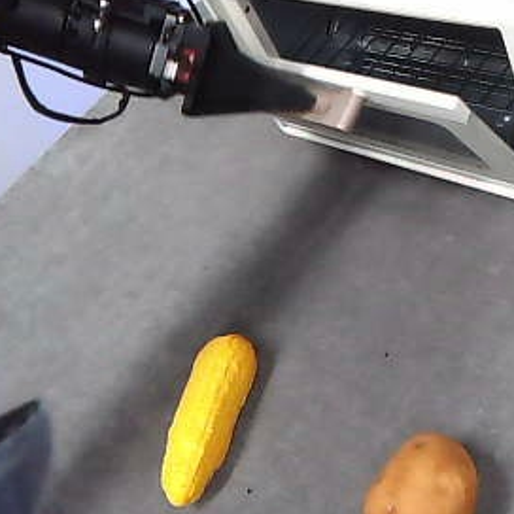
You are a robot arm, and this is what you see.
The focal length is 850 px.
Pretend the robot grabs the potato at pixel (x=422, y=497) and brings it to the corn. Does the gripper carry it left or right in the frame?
left
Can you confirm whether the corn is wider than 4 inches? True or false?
False.
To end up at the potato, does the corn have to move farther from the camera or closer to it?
closer
